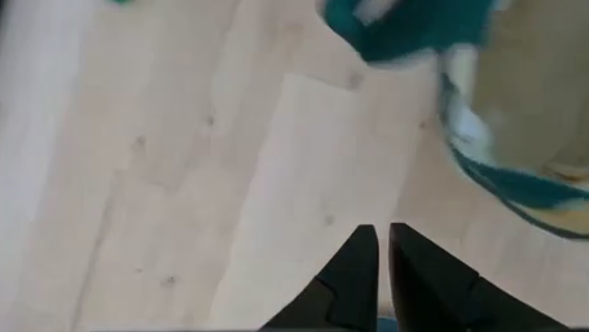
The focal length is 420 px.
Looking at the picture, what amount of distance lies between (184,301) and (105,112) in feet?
0.458

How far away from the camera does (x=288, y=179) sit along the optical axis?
0.274m

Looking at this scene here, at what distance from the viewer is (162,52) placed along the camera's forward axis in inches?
11.36

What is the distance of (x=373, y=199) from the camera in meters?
0.263

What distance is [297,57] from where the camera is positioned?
0.884 ft

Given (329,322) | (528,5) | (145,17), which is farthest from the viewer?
(145,17)

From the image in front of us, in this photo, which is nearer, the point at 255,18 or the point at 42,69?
the point at 255,18

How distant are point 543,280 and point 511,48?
5.66 inches

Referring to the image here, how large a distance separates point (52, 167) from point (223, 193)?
125mm

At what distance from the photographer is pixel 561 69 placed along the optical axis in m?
0.234

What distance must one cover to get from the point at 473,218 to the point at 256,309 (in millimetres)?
153

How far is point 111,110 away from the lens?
298 millimetres

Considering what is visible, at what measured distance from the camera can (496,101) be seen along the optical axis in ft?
0.798

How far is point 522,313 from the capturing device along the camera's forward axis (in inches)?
2.29

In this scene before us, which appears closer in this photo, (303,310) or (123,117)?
(303,310)

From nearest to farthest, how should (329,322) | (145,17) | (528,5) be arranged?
(329,322)
(528,5)
(145,17)

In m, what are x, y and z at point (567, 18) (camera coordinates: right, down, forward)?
(0.162, -0.088, 0.232)

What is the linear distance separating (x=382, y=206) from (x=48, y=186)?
232 millimetres

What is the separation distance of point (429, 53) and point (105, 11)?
0.217 meters

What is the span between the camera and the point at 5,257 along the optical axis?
32.1 cm

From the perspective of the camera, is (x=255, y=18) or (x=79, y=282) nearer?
(x=255, y=18)

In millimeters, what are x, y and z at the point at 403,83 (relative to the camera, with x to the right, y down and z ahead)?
(68, -51, 256)

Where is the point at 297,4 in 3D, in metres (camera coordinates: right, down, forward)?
(0.002, -0.103, 0.268)
